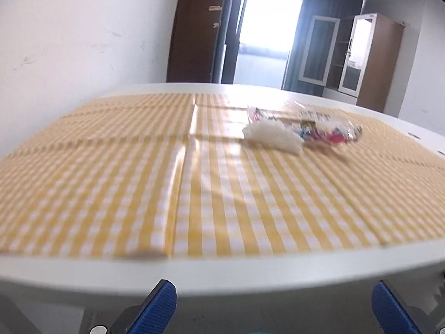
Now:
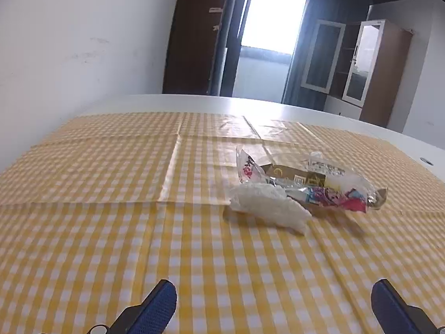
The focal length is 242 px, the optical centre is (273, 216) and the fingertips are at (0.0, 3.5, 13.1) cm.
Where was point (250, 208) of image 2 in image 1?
[258, 134]
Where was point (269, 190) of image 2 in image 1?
[272, 122]
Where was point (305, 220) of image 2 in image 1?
[300, 144]
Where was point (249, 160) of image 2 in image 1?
[256, 110]
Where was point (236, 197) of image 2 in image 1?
[248, 129]
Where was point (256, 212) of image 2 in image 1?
[262, 138]
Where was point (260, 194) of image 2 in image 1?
[265, 124]
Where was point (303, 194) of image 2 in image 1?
[298, 131]
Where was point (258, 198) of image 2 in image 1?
[264, 126]
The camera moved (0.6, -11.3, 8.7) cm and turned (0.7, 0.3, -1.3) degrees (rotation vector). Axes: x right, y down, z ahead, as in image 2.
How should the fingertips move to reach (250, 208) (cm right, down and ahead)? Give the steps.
Same point in image 1: (258, 134)
Lens distortion: small
Corrected for the turn = (258, 134) rotated by (-0.7, -0.3, 1.3) degrees = (259, 137)
Parallax in y = 137 − 208 = -71 px
Pixels from centre = 137 − 216 = -79 px
Depth = (focal length × move down − pixels from centre × move ahead) ÷ parallax = (242 × (-11.3) − (-79) × 8.7) ÷ (-71) = (-2734.6 − (-687.3)) ÷ (-71) = -2047.3 ÷ (-71) = 28.8 cm
Right of the camera = (x − centre x) × depth ÷ focal length = (250 − 273) × 28.8 ÷ 242 = -2.7 cm
Down from the camera = (y − centre y) × depth ÷ focal length = (208 − 216) × 28.8 ÷ 242 = -1.0 cm
From the fingertips = (right, down, depth) − fingertips = (-2.7, -1.0, 28.8) − (0.0, 3.5, 13.1) = (-2.7, -4.5, 15.7) cm
Would closing now pinch that exact spot? no
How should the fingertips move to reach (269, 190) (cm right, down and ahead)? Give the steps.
Same point in image 1: (272, 122)
Lens distortion: too large to triangulate
Depth by eye ≈ 27.9 cm
Right of the camera = (x − centre x) × depth ÷ focal length = (269 − 273) × 27.9 ÷ 242 = -0.5 cm
Down from the camera = (y − centre y) × depth ÷ focal length = (190 − 216) × 27.9 ÷ 242 = -3.0 cm
From the fingertips = (right, down, depth) − fingertips = (-0.5, -3.0, 27.9) − (0.0, 3.5, 13.1) = (-0.5, -6.5, 14.8) cm
Would closing now pinch that exact spot? no
